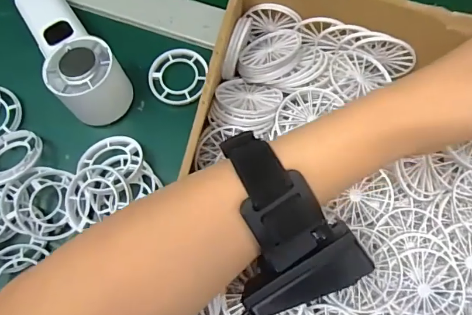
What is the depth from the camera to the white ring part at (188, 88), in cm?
37.1
